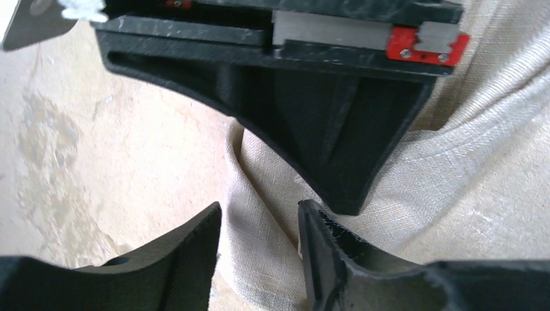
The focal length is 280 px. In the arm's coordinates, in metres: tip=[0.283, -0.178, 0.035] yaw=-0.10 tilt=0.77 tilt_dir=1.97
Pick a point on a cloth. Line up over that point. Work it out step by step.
Cloth: pixel (434, 216)
Spot straight below the gripper: (264, 205)
Offset right in the picture ≈ 0.082 m
Offset up in the picture ≈ -0.001 m
Picture right, in the arm's axes = (cos(yaw), sin(yaw)) = (cos(-0.10), sin(-0.10)) = (0.995, -0.100)
Picture up, in the arm's axes = (-sin(yaw), cos(yaw)) = (0.100, 0.995)
Move = offset right × picture right + offset up × picture up = 0.082 × (0.995, -0.100) + (-0.001) × (0.100, 0.995) = (0.081, -0.009) m
Target = tip + move = (0.283, -0.178) + (0.081, -0.009) = (0.364, -0.187) m
Distance to move = √(0.081² + (-0.009)²) = 0.081 m
Lined up before the move (within 0.02 m)? 0.081 ≥ 0.02, so no
